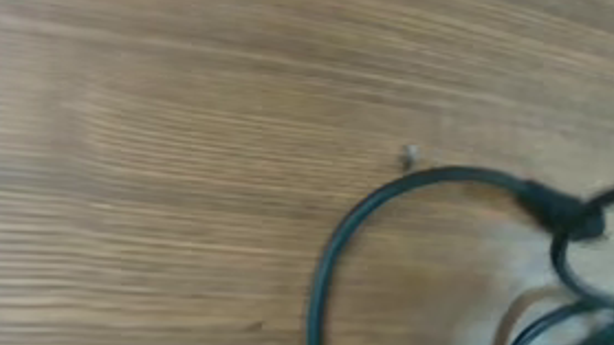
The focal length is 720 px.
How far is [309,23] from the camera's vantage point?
27.6cm

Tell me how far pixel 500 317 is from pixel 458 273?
0.028m

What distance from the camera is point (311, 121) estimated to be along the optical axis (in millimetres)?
272

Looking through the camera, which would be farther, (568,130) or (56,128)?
(568,130)

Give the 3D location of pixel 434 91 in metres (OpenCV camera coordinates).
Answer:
(0.052, -0.032, 0.290)

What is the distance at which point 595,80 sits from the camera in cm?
31.7

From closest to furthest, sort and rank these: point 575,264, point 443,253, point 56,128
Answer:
point 56,128
point 443,253
point 575,264

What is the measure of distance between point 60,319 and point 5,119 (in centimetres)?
6.5

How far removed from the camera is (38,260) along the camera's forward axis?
0.784 ft

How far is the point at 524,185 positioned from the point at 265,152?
0.113m

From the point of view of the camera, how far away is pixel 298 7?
0.276 meters

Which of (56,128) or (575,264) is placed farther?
(575,264)

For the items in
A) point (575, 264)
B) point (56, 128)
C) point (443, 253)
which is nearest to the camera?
point (56, 128)

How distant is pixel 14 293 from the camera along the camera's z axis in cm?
23.6

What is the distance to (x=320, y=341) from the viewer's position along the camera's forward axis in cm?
26.4

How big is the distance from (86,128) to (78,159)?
11 mm

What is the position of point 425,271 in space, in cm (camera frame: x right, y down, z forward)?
(4.8, 4.0, 28.1)

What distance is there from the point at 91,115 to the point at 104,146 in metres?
0.011

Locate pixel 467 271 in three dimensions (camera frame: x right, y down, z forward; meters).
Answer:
(0.066, 0.041, 0.287)

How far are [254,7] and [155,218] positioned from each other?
0.275 ft

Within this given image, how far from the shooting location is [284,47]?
0.272m

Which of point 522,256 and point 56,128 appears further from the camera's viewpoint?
point 522,256

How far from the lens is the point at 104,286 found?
0.800ft
